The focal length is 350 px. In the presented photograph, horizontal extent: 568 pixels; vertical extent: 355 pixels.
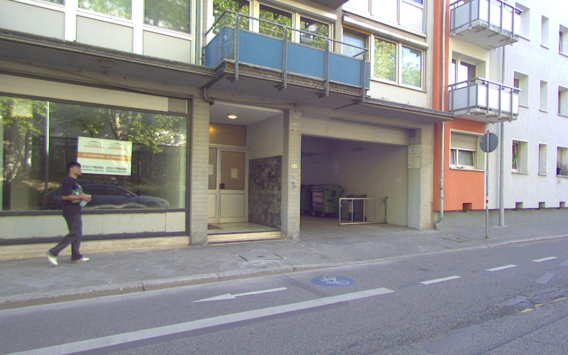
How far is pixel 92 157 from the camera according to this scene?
7.31 metres

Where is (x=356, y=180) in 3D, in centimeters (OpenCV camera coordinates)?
(310, 12, 1505)

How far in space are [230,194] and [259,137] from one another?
2.01 m

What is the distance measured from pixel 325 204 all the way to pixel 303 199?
159 cm

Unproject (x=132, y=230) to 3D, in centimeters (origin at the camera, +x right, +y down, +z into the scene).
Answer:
(-328, 112, 768)

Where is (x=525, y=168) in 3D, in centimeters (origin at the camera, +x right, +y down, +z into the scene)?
(1046, -39, 1523)

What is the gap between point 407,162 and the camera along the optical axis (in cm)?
1250

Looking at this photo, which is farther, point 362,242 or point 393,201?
point 393,201

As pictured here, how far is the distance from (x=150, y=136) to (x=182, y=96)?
196 inches

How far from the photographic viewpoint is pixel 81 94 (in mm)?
7181

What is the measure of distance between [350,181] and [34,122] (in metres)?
11.8

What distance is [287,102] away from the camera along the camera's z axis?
948cm

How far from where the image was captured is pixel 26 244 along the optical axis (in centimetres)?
667

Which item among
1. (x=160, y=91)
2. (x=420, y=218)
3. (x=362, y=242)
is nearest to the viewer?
(x=160, y=91)

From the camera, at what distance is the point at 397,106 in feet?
33.7

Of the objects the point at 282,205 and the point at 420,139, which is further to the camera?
the point at 420,139

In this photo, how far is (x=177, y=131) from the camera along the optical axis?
8879mm

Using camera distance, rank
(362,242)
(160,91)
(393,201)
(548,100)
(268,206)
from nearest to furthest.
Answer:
(160,91)
(362,242)
(268,206)
(393,201)
(548,100)

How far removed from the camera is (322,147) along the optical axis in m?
16.4

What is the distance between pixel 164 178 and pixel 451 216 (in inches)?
398

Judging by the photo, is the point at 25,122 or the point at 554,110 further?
the point at 554,110

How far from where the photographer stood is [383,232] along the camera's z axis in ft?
35.8

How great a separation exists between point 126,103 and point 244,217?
524cm
